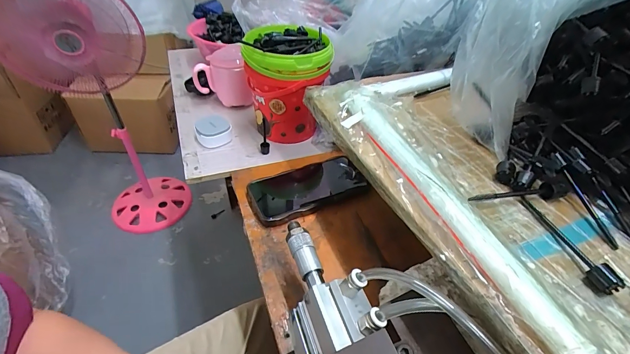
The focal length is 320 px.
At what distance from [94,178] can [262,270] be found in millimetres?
1577

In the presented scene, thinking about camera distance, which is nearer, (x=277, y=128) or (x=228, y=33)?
(x=277, y=128)

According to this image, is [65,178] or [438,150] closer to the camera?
[438,150]

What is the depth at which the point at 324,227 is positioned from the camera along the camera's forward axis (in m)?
0.41

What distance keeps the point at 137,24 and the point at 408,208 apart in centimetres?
93.6

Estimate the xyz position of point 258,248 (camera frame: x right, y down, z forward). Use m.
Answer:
(-0.068, 0.087, 0.386)

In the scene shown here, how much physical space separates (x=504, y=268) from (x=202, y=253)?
1.18 meters

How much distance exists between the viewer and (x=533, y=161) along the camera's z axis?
0.932 ft

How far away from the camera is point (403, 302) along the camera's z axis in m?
0.22

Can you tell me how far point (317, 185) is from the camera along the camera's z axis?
2.078 ft

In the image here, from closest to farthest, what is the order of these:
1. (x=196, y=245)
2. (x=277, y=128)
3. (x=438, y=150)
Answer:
(x=438, y=150)
(x=277, y=128)
(x=196, y=245)

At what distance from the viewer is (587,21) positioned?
27.1cm

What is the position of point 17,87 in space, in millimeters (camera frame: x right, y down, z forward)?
(-1306, -393, 1400)

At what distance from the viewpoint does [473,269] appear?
0.21 metres

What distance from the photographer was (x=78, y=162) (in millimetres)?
1585

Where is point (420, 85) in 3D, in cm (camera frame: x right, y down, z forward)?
(13.3, -11.6, 40.2)

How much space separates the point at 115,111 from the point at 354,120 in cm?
99.8

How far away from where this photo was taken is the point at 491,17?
0.27m

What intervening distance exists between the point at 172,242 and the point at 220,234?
0.18 metres

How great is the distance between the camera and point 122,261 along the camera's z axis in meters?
1.18

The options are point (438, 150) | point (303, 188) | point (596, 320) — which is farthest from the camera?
point (303, 188)

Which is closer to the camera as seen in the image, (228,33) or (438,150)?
(438,150)

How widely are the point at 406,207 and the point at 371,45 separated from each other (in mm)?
378
